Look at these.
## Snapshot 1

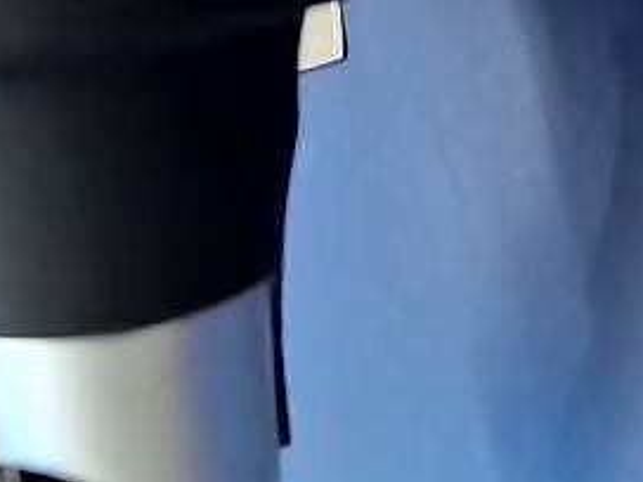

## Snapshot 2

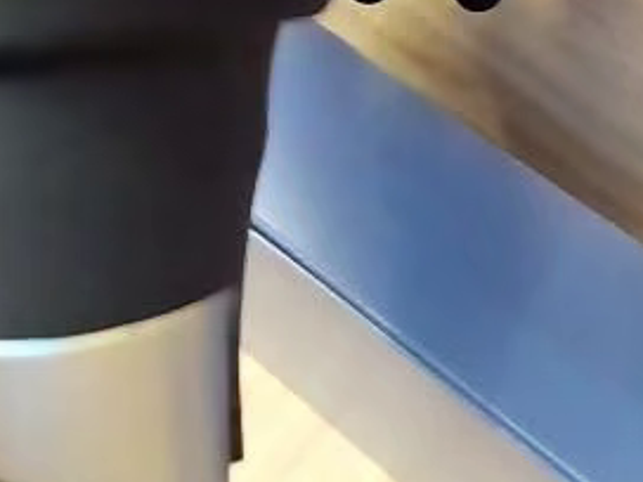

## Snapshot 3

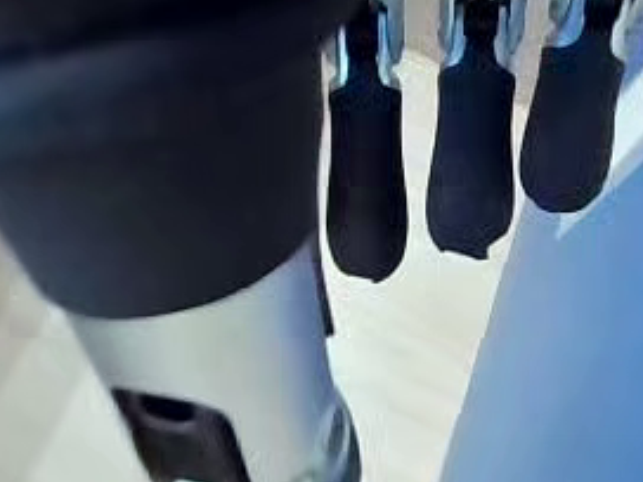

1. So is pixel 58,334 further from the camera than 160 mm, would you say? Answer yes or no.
yes
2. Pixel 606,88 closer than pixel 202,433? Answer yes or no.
no
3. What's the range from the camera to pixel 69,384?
400 mm
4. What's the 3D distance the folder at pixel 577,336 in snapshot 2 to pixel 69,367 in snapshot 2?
79 mm
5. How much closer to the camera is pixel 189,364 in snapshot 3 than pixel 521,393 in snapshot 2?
35 mm
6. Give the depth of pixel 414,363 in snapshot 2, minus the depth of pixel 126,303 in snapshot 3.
43 mm
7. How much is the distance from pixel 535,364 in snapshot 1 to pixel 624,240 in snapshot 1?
76 mm
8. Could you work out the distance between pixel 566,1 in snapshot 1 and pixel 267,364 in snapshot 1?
87 mm
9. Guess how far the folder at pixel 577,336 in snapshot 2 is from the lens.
111 mm
